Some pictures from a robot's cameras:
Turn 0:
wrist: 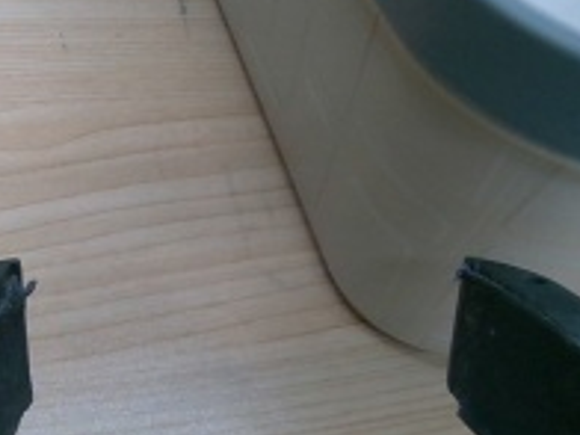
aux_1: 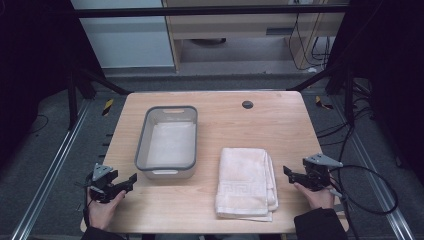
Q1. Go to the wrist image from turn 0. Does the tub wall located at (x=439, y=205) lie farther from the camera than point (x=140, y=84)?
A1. No

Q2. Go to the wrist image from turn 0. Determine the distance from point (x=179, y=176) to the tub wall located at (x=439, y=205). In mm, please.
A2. 88

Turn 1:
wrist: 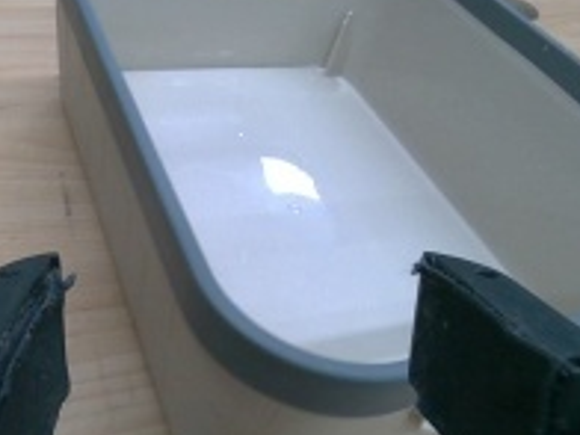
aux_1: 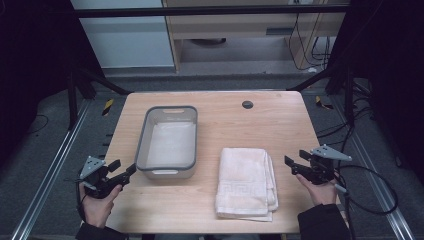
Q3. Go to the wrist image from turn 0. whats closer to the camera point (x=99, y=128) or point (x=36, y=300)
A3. point (x=36, y=300)

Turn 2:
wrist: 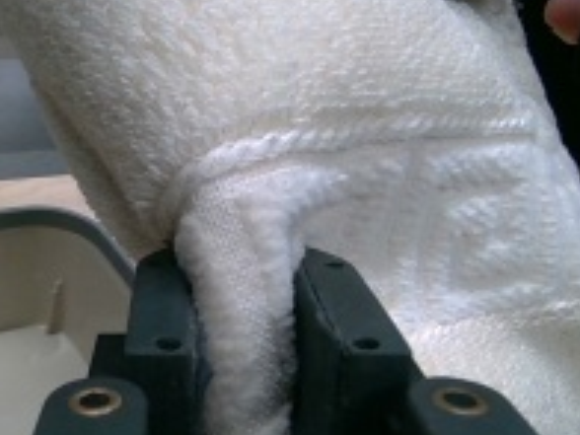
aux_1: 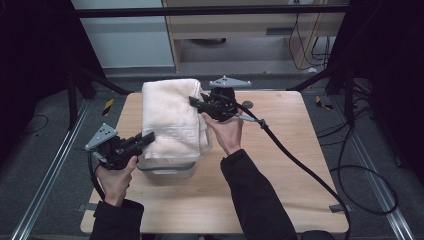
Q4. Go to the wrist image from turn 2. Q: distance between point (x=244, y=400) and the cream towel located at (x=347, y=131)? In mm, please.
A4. 48

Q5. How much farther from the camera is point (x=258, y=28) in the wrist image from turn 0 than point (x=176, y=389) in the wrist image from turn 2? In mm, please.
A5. 115

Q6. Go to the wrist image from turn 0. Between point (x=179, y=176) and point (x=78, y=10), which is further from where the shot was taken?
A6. point (x=78, y=10)

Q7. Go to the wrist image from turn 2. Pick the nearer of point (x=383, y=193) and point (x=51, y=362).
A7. point (x=383, y=193)

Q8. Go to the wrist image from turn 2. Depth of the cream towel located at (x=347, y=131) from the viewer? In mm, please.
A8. 111

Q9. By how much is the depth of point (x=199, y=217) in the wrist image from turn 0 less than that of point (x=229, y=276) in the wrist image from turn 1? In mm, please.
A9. 91

